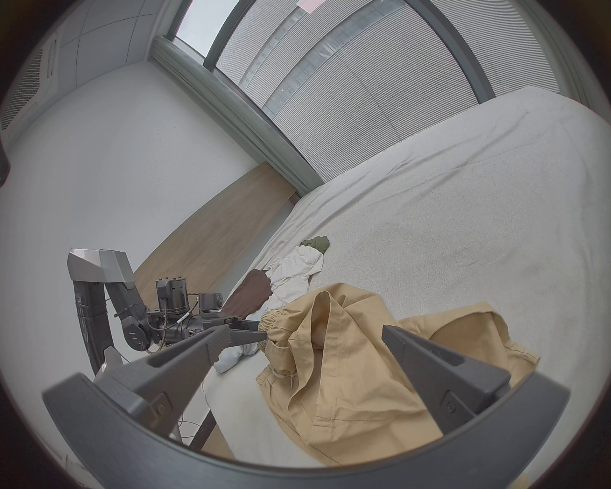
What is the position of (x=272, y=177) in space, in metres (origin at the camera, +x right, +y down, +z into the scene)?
(-0.276, -0.575, 1.352)

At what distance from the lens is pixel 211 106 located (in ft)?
3.441

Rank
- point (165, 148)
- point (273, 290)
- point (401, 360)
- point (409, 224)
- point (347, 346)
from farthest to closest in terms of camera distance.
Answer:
point (165, 148), point (273, 290), point (409, 224), point (347, 346), point (401, 360)

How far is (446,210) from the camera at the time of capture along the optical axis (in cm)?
27.8

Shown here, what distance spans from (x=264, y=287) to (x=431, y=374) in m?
0.550

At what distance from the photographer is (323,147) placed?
119.8cm

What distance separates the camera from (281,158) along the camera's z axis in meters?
1.244

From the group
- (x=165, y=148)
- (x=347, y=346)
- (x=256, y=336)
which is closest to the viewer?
(x=347, y=346)

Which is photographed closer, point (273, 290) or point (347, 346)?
point (347, 346)

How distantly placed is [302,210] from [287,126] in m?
0.759

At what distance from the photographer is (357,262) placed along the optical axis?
1.252 ft

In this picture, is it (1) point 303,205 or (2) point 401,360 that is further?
(1) point 303,205

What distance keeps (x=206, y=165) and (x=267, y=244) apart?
778mm

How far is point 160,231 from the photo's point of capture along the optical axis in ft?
2.550

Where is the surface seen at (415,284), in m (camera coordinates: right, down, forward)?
(0.182, 0.065, 0.238)

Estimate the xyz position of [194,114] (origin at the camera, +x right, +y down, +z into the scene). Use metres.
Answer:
(-0.974, -1.152, 1.051)

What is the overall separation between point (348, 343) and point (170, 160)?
1.411m

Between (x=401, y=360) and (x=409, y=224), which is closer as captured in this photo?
(x=401, y=360)

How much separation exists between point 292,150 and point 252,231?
2.346 feet

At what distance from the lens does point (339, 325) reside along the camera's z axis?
0.708 feet

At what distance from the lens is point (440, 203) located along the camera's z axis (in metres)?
0.302

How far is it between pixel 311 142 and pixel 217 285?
1240mm

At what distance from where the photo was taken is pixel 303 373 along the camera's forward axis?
0.198 m
